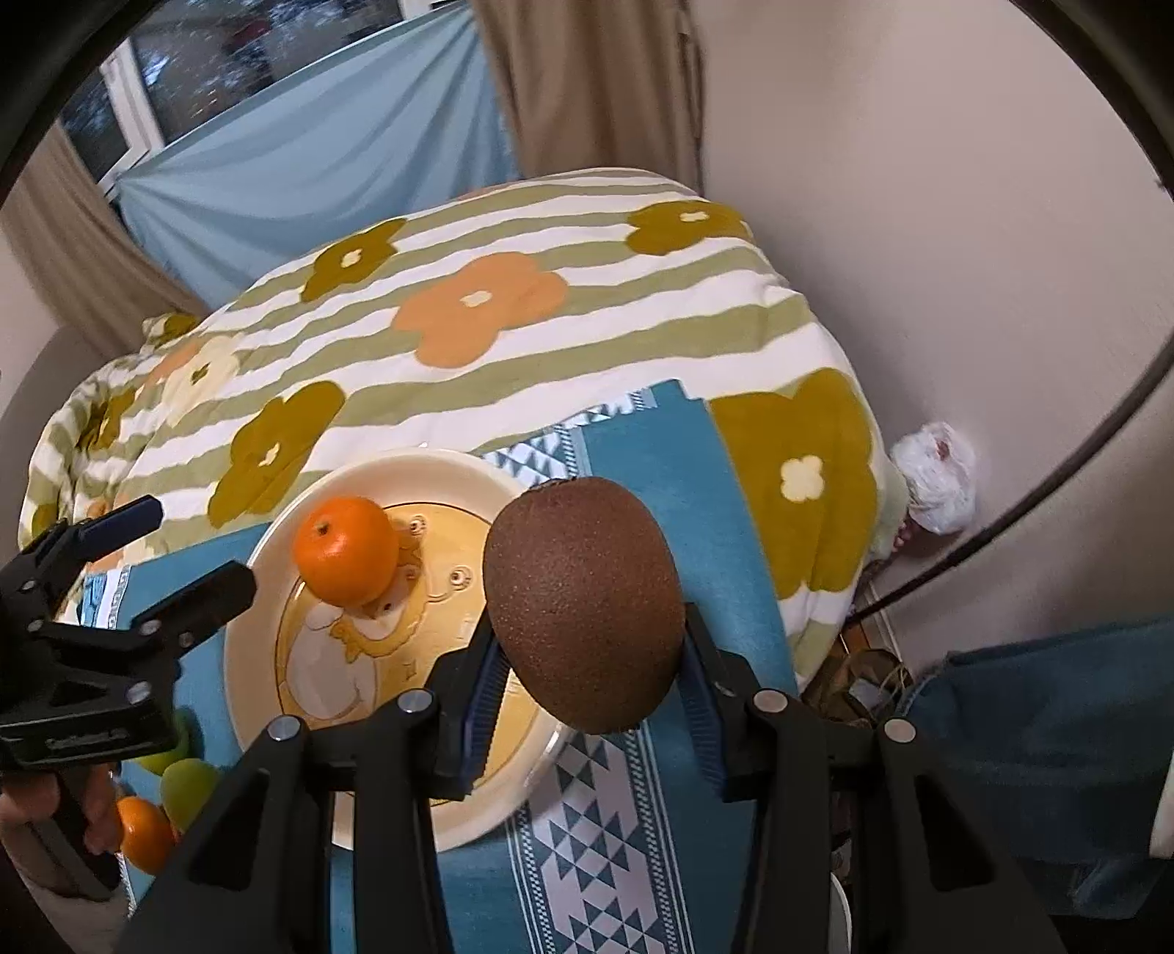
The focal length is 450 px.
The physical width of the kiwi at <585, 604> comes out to 4.4 cm.
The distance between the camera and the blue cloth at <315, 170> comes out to 88.6 cm.
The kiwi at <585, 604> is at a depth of 9.3 cm.
